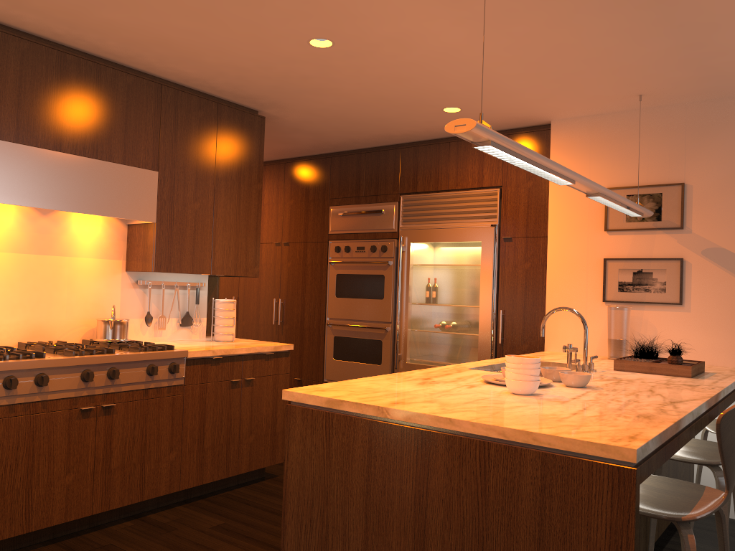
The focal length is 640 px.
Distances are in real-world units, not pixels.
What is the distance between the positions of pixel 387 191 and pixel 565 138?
5.24 feet

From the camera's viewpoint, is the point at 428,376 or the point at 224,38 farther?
the point at 224,38

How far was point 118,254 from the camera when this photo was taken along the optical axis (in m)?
4.07

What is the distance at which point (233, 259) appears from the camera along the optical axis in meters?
4.44

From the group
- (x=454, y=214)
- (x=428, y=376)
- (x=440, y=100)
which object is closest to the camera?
(x=428, y=376)

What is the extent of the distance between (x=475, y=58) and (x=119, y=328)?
8.49ft

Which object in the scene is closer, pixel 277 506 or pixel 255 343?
pixel 277 506

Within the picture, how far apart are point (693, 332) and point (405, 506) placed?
2.79 m

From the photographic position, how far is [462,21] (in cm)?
301

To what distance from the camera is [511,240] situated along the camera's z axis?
4836mm

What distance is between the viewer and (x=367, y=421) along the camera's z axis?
85.6 inches

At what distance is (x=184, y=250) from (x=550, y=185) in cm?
261

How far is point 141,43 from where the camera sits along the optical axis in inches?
135

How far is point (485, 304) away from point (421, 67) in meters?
2.00

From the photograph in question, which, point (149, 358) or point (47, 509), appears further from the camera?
point (149, 358)

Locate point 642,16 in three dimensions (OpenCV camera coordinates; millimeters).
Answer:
(1247, -1175, 2891)

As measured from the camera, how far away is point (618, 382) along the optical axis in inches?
118

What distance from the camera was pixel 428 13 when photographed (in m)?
2.94

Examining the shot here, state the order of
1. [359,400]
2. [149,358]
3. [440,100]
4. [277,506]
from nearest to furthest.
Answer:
[359,400] → [149,358] → [277,506] → [440,100]

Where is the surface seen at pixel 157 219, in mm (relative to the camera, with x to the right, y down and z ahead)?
(-1301, -345, 3945)

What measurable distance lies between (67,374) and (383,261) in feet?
9.56

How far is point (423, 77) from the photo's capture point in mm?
3804

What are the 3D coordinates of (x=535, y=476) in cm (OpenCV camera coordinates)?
(48, 57, 182)
